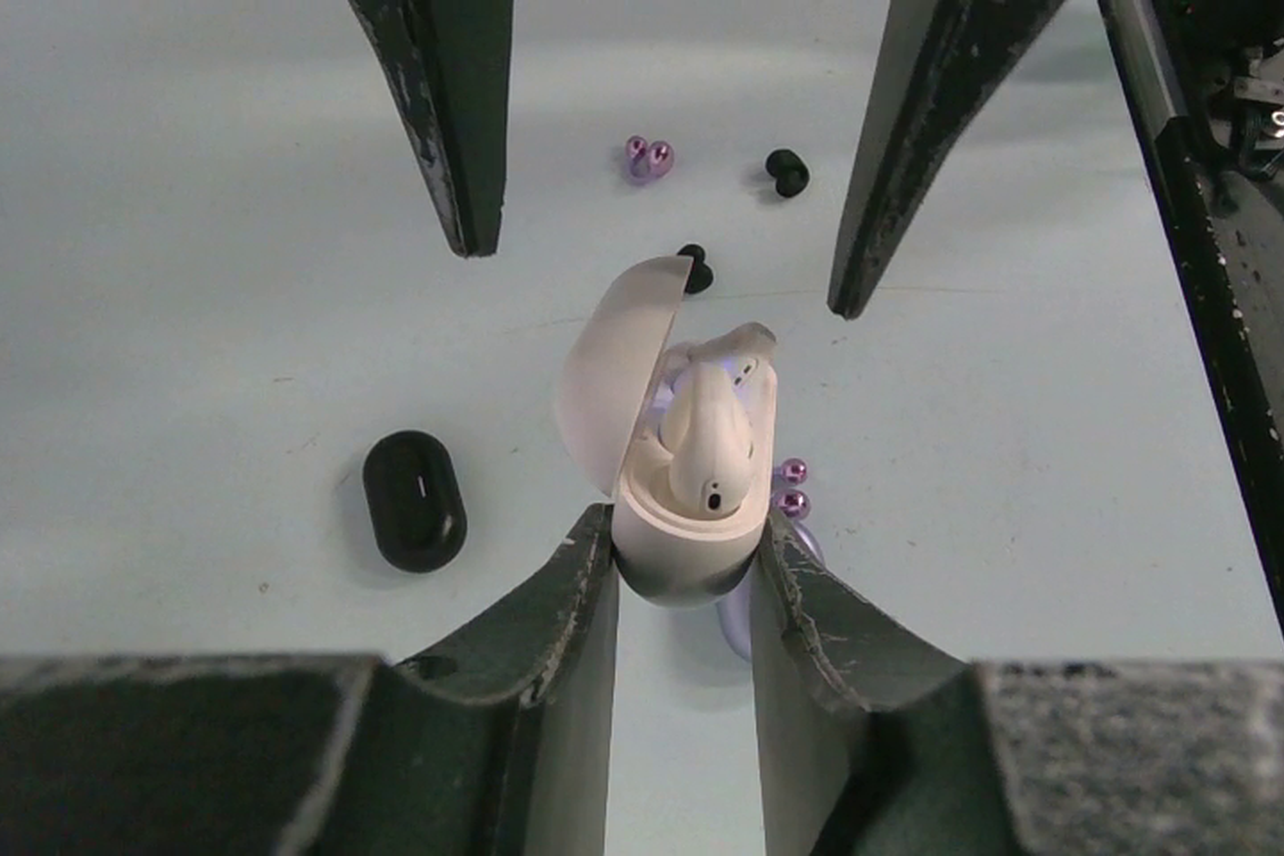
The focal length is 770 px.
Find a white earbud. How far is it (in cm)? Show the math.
Location: (703, 432)
Edges: (662, 440), (751, 440)
Size in the image = 751 - 662 = 89 px
True size ≈ 1.4 cm
Distance from the camera = focal length × true size / size in the image = 770 × 1.4 / 89 = 12.1 cm
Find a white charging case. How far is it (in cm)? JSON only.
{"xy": [682, 553], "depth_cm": 11.5}
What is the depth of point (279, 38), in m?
0.474
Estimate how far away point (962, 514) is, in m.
0.356
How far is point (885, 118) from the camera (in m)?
0.114
